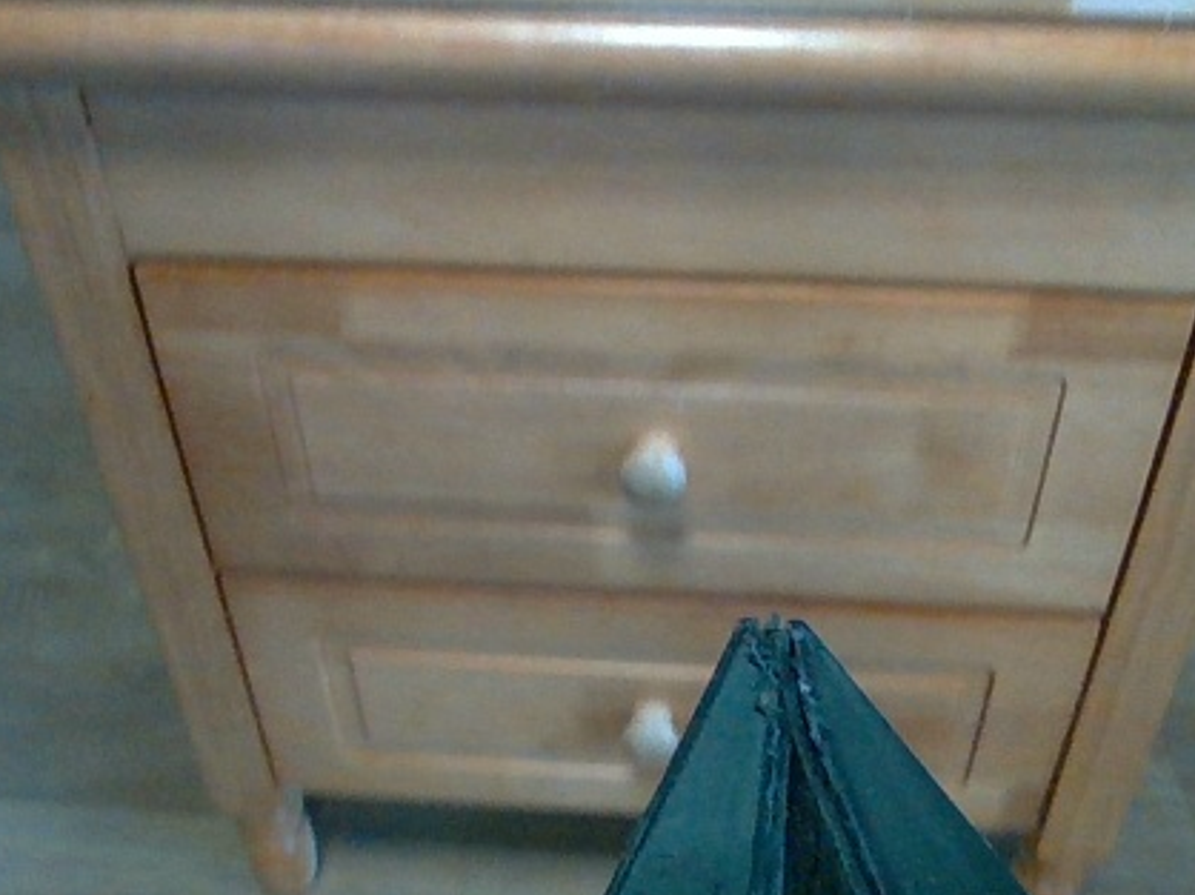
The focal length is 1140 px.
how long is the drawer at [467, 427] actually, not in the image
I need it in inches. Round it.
15 in
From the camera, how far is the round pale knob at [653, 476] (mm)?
419 mm
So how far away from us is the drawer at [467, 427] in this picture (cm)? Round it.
43 cm
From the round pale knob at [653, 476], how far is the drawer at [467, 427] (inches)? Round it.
3 in
